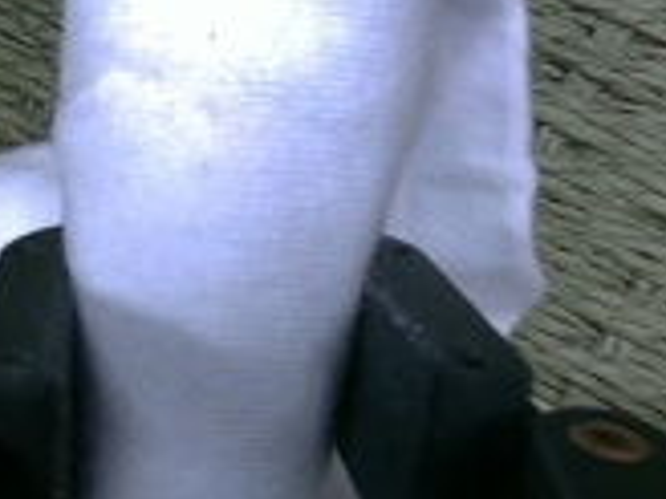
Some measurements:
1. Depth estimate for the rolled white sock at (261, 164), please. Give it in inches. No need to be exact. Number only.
3
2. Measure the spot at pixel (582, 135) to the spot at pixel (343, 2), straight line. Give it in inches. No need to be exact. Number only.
4
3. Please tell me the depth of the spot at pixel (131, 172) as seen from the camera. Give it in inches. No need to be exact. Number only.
3
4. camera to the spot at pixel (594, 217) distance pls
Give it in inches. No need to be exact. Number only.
6
